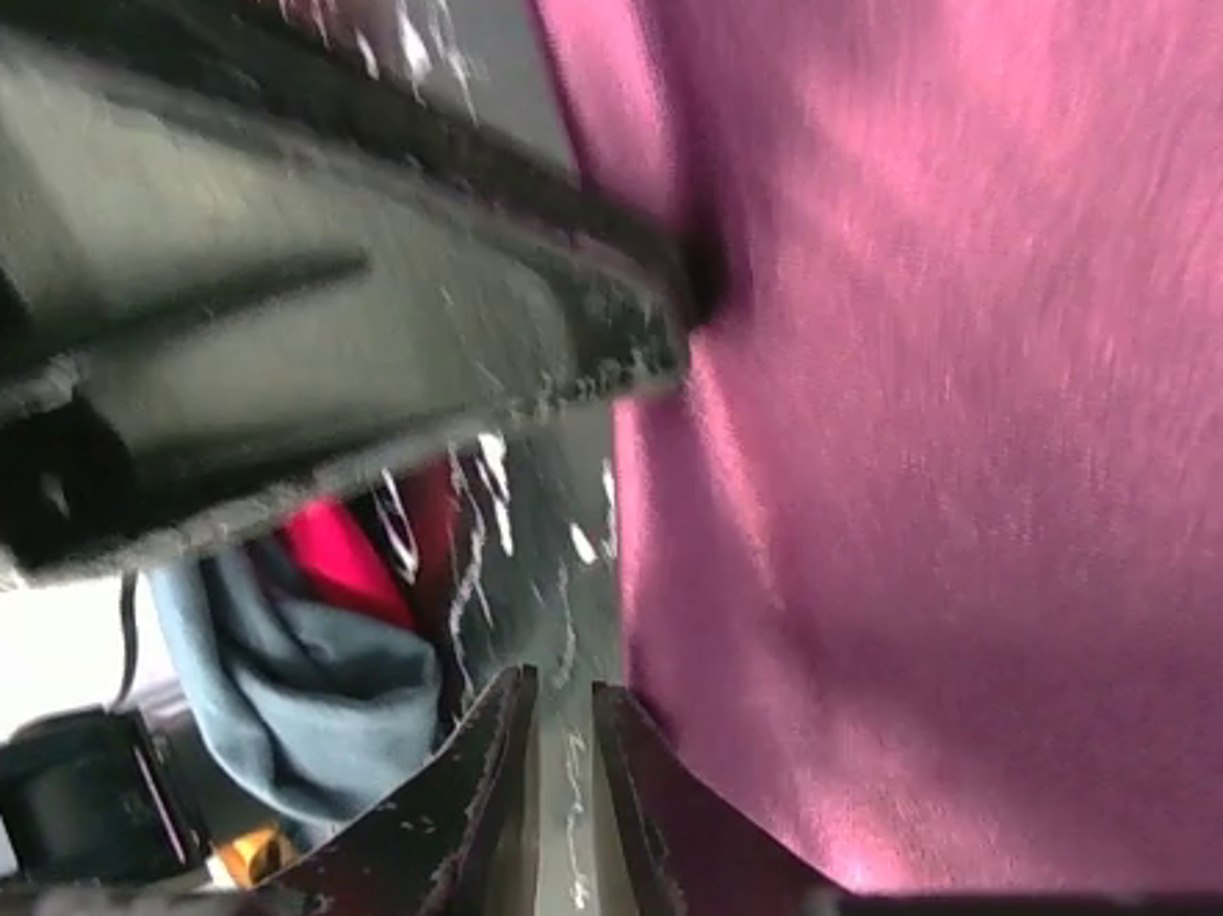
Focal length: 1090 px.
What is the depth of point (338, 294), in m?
0.11
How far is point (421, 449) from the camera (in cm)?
12.4
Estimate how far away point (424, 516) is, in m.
0.26
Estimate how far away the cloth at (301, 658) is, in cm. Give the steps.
Physical size ~ 5.4 cm
Opposite edges: (203, 732), (360, 615)
Size in the image = sqrt((360 - 203)**2 + (732 - 615)**2) = 196 px
Distance = focal length * physical size / size in the image = 1090 * 5.4 / 196 = 30.0 cm
